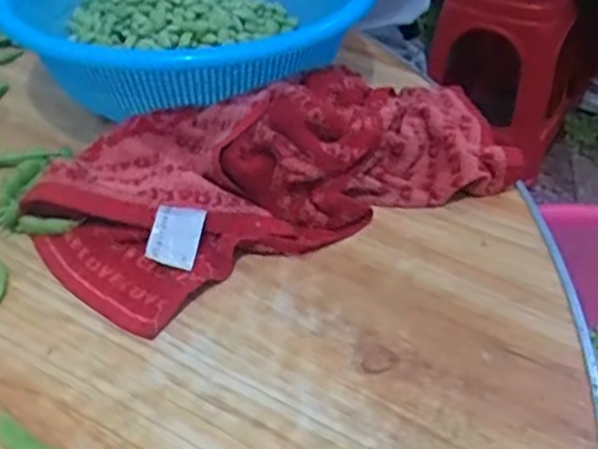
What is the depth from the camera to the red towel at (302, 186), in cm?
45.1
